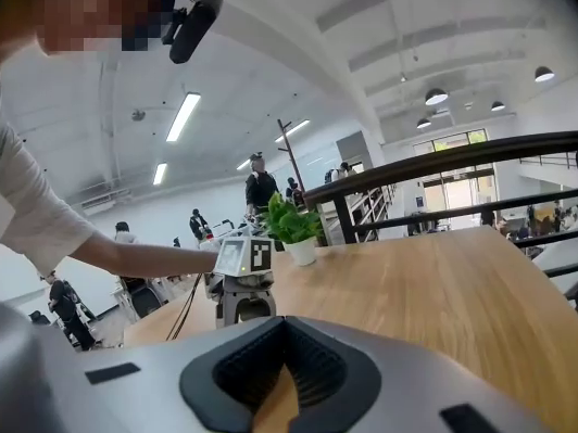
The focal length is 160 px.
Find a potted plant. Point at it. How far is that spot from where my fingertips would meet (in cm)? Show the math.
Where the fingertips would meet: at (273, 314), depth ≈ 10.7 cm
Potted plant: at (296, 228), depth ≈ 58.3 cm
Forward = object depth − fingertip depth = 58.3 − 10.7 = 47.6 cm
Right of the fingertips ≈ 5.0 cm
Down from the fingertips ≈ -8.3 cm
Total distance = √(forward² + right² + down²) = √(47.6² + 5.0² + (-8.3)²) = 48.6 cm
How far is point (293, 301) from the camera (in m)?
0.436
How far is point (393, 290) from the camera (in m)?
0.323
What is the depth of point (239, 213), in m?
7.105
